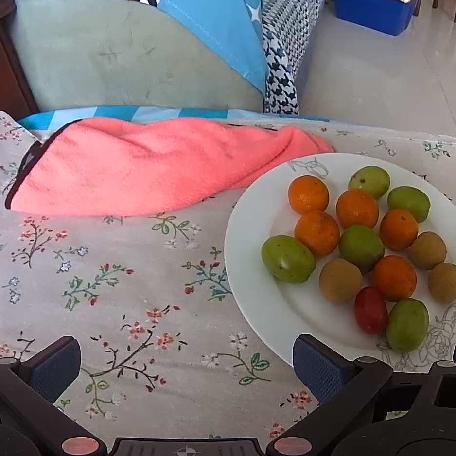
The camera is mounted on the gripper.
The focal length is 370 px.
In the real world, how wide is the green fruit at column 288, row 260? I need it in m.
0.036 m
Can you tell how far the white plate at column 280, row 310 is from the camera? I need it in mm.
218 mm
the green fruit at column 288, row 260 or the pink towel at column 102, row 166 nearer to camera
the green fruit
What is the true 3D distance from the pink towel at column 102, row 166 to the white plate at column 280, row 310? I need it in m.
0.191 m
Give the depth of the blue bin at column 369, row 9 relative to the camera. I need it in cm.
119.7 cm
